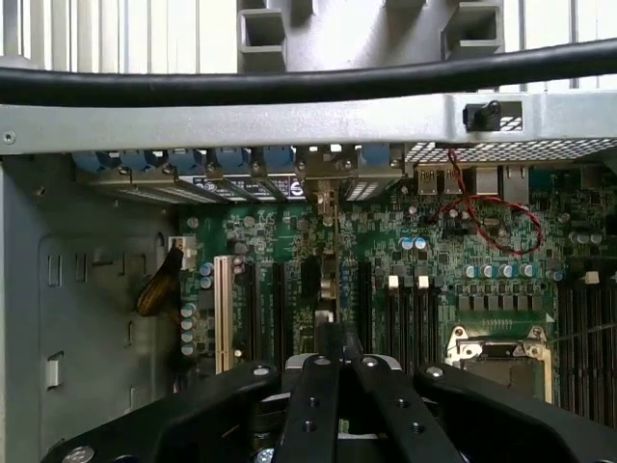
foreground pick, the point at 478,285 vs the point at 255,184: point at 255,184
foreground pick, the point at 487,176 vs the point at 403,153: point at 403,153
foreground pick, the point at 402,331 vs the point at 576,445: point at 576,445
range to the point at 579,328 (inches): 10.6
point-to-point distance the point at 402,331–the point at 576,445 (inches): 8.0
